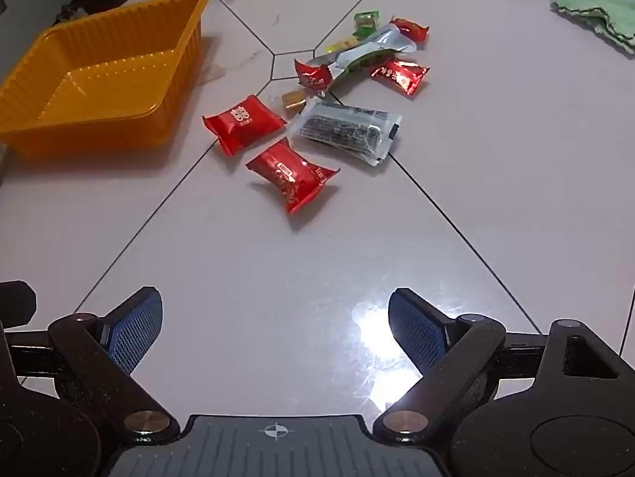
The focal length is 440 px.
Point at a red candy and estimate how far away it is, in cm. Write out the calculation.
Location: (298, 178)
Edge pixels: (272, 145), (315, 195)
Size in the image = √((315 − 272)² + (195 − 145)²) = 66 px
Real size ≈ 5.3 cm
Depth = focal length × real size / size in the image = 440 × 5.3 / 66 = 35.3 cm
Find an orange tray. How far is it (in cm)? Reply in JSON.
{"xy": [107, 79], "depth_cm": 53.1}
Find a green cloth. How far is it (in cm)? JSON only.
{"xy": [618, 16], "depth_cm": 36.9}
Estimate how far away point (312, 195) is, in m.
0.33
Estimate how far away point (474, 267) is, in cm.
28.4
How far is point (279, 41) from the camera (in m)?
0.49
